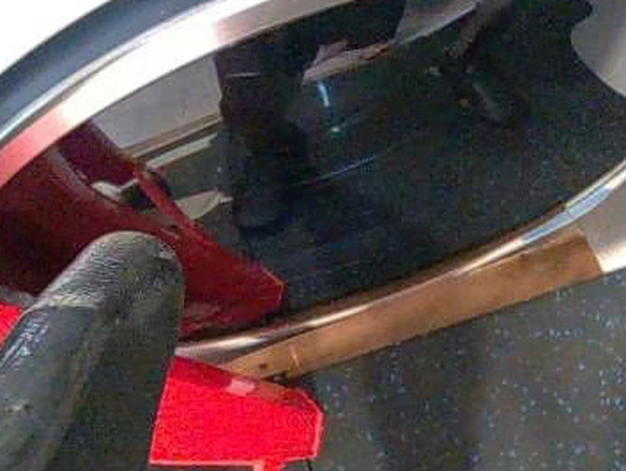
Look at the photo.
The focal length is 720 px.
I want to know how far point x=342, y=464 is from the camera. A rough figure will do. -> 0.65 m
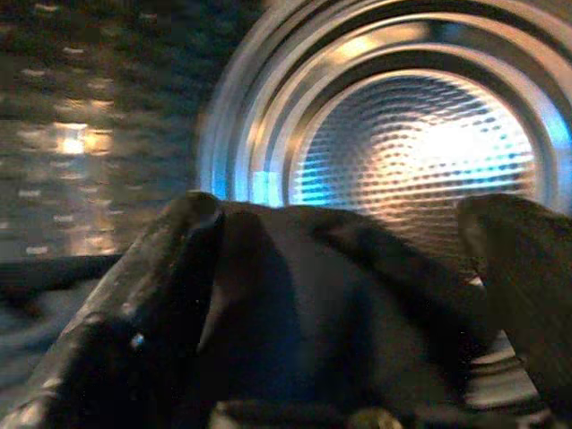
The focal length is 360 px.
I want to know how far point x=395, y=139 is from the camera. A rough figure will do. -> 0.48 m
